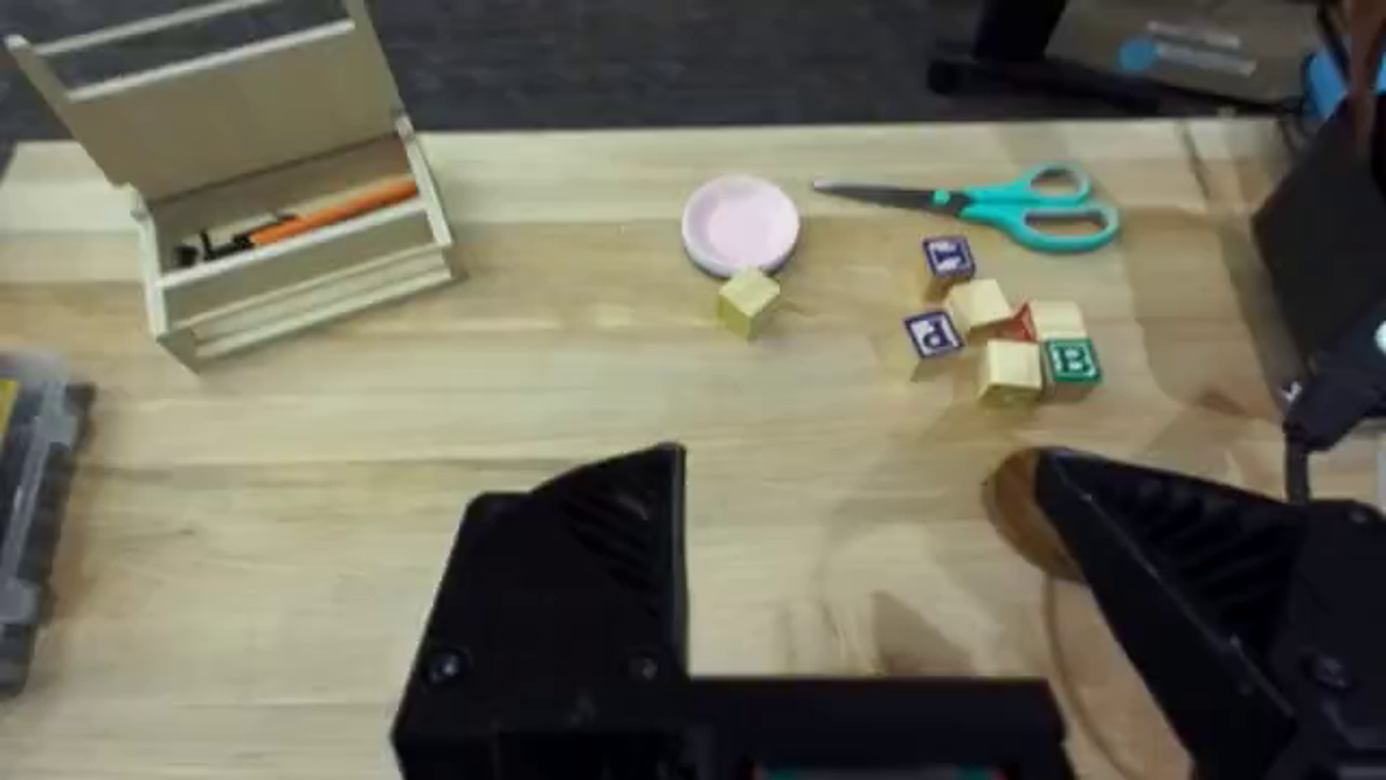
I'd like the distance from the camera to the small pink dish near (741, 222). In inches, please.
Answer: 22.0 inches
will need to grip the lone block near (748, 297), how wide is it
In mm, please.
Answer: 36 millimetres
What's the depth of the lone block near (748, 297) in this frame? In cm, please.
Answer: 49.9 centimetres
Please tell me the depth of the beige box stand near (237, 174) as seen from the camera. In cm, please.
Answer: 53.6 centimetres
